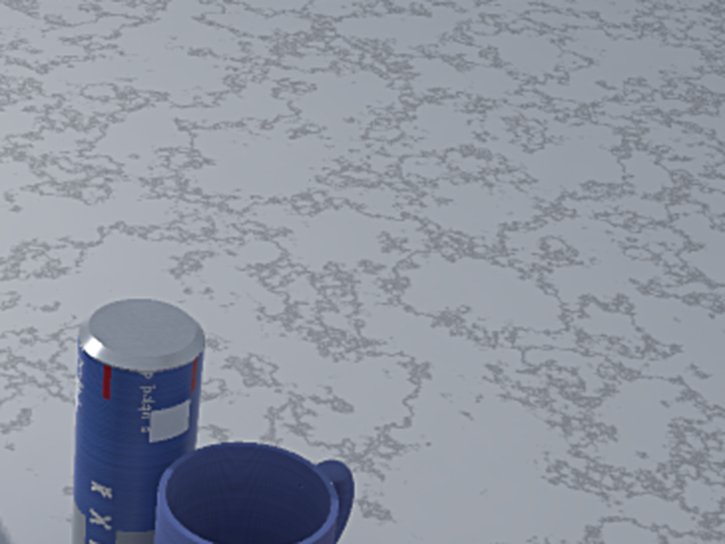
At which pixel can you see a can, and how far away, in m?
(130, 437), 0.666 m

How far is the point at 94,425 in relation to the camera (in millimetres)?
670

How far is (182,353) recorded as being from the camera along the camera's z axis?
659mm

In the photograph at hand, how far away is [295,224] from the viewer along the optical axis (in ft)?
3.42

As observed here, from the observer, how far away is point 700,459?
0.87 meters

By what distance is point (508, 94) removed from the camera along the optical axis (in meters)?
1.26
